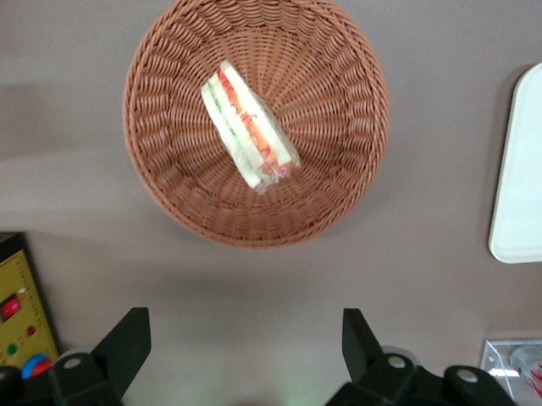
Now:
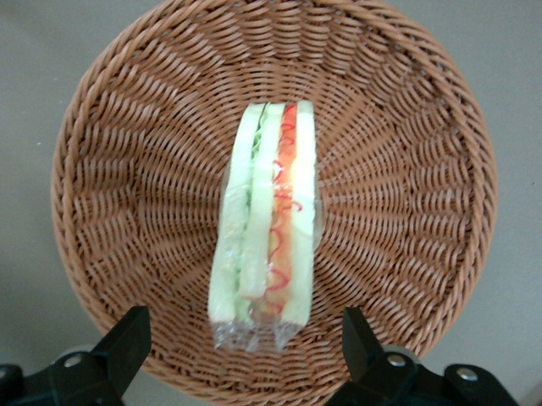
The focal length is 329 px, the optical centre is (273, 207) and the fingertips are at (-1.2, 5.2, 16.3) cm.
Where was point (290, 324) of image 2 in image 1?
[285, 164]
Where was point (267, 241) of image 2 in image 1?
[251, 141]
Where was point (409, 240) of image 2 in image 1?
[349, 109]
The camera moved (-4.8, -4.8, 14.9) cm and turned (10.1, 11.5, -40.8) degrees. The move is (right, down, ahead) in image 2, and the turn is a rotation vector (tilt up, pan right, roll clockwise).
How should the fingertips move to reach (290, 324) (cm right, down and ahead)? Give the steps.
In image 1: (285, 164)
Lens distortion: small
Corrected for the turn = (285, 164) rotated by (-10.1, -11.5, 40.8) degrees = (229, 213)
Parallax in y = 213 - 324 = -111 px
Pixels from centre = 213 - 207 = 6 px
Depth = (focal length * move down - pixels from centre * move ahead) / parallax = (329 * (-4.8) - 6 * 14.9) / (-111) = (-1579.2 - 89.4) / (-111) = -1668.6 / (-111) = 15.0 cm
Right of the camera = (x - centre x) * depth / focal length = (290 - 273) * 15.0 / 329 = 0.8 cm
Down from the camera = (y - centre y) * depth / focal length = (324 - 207) * 15.0 / 329 = 5.3 cm
From the fingertips = (right, down, depth) - fingertips = (0.8, 5.3, 15.0) - (-1.2, 5.2, 16.3) = (2.0, 0.1, -1.3) cm
Would closing now pinch that exact spot? yes
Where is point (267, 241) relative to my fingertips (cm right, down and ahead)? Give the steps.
In image 1: (251, 141)
Lens distortion: small
Corrected for the turn = (251, 141) rotated by (-10.1, -11.5, 40.8) degrees = (219, 174)
Parallax in y = 174 - 241 = -67 px
Pixels from centre = 174 - 207 = -33 px
Depth = (focal length * move down - pixels from centre * move ahead) / parallax = (329 * (-4.8) - (-33) * 14.9) / (-67) = (-1579.2 - (-491.7)) / (-67) = -1087.5 / (-67) = 16.2 cm
Right of the camera = (x - centre x) * depth / focal length = (267 - 273) * 16.2 / 329 = -0.3 cm
Down from the camera = (y - centre y) * depth / focal length = (241 - 207) * 16.2 / 329 = 1.7 cm
From the fingertips = (right, down, depth) - fingertips = (-0.3, 1.7, 16.2) - (-1.2, 5.2, 16.3) = (0.9, -3.5, -0.1) cm
Would closing now pinch that exact spot? no
